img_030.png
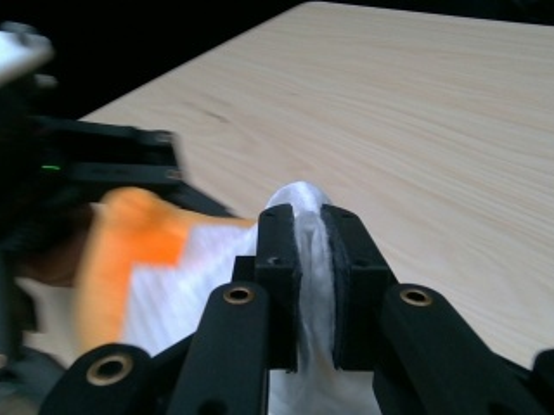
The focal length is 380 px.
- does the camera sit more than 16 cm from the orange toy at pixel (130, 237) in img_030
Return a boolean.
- false
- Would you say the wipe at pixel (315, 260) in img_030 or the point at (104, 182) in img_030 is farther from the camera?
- My answer is the point at (104, 182) in img_030.
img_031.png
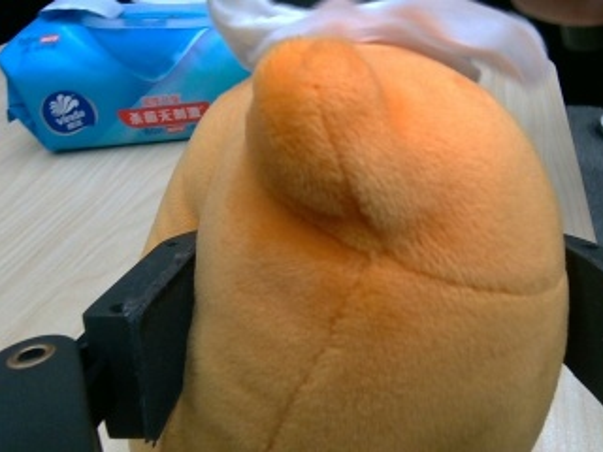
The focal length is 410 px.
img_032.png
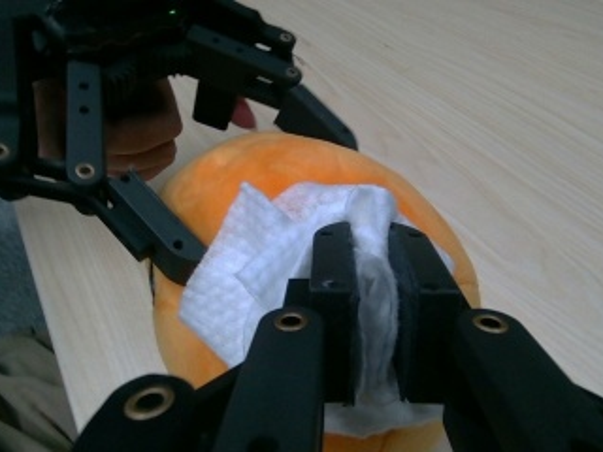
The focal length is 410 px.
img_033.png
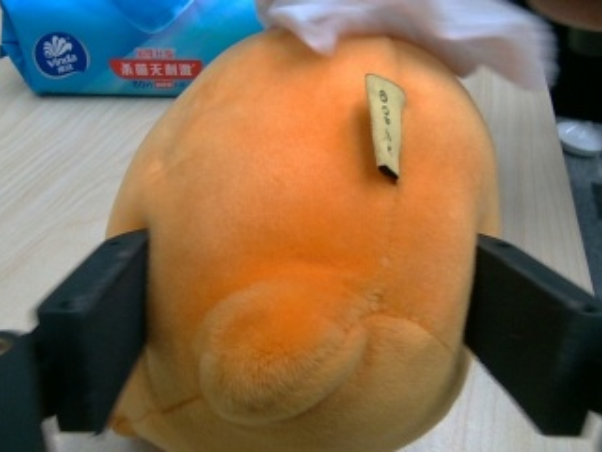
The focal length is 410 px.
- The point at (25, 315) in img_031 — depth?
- Around 20.6 cm.
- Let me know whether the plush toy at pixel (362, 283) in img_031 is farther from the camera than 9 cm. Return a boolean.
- false
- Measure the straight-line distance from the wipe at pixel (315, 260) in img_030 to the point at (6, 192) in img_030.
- About 13.5 cm apart.
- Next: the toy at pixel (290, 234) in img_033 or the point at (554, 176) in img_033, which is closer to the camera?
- Closer: the toy at pixel (290, 234) in img_033
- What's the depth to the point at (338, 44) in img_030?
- 50.9 cm from the camera.
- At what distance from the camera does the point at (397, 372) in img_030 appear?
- Close to 6.5 cm.
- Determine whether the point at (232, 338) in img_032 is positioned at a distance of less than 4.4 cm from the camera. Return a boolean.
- false
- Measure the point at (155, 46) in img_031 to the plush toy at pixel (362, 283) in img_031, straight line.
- roughly 26.1 cm
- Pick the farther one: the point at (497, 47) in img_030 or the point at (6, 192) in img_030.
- The point at (497, 47) in img_030 is the farther one.
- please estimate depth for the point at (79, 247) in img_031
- It's about 23.6 cm away.
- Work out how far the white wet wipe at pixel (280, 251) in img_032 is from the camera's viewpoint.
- I'd say 10.5 cm.
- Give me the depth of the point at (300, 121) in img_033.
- About 8.1 cm.
